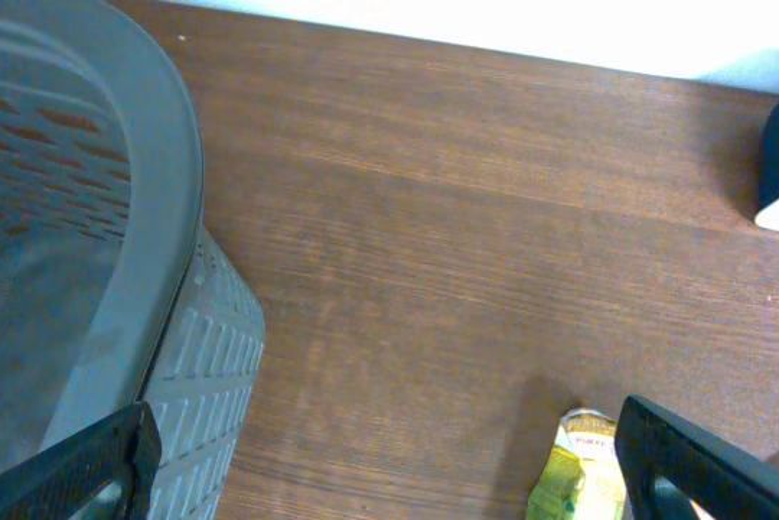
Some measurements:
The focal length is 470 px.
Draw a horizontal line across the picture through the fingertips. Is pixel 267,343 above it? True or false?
true
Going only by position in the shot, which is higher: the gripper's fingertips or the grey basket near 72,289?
the grey basket near 72,289
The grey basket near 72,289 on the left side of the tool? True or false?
true
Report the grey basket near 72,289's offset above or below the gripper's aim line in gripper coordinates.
down by 115 millimetres
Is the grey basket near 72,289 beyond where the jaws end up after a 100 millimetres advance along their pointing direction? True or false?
true
